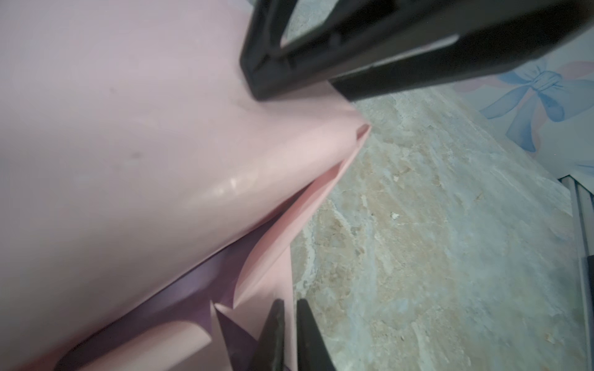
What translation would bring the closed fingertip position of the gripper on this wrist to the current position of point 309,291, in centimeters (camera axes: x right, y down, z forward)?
(1.1, 0.5, 2.9)

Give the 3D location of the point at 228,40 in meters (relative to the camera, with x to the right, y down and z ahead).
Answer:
(-0.024, -0.052, 0.078)

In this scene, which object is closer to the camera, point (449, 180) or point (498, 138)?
point (449, 180)

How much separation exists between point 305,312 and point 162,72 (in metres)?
0.09

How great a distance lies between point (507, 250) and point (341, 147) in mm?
257

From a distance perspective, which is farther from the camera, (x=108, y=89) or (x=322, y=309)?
(x=322, y=309)

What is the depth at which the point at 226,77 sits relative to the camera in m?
0.07

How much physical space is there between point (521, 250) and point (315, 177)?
0.29 m

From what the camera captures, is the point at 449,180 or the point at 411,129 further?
the point at 411,129

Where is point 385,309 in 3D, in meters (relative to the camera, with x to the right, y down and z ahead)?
(0.061, 0.072, 0.135)

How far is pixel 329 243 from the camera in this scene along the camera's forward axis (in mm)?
145

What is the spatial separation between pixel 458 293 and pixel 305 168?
0.591ft

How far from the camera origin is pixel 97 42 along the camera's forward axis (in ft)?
0.19

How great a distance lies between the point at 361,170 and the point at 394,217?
48 millimetres

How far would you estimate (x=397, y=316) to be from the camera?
0.14 metres

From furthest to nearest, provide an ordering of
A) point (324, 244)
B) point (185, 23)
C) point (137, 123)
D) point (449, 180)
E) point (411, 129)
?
point (411, 129)
point (449, 180)
point (324, 244)
point (185, 23)
point (137, 123)

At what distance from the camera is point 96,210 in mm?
42

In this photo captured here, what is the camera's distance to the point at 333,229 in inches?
5.96

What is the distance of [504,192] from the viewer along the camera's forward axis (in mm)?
270

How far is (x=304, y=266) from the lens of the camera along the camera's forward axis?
13.0 centimetres

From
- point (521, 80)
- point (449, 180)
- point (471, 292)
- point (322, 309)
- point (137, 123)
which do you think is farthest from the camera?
point (521, 80)

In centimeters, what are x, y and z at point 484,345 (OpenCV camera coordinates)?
(13.6, 10.3, 14.7)

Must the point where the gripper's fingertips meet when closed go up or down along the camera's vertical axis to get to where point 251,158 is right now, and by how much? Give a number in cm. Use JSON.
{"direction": "up", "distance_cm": 5.9}

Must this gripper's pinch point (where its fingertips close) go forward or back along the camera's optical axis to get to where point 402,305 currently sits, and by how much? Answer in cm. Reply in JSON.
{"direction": "forward", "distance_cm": 4.6}

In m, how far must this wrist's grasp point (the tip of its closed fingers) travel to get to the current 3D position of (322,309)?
0.04

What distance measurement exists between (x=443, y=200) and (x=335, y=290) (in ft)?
0.54

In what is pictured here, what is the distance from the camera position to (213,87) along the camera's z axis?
6.5cm
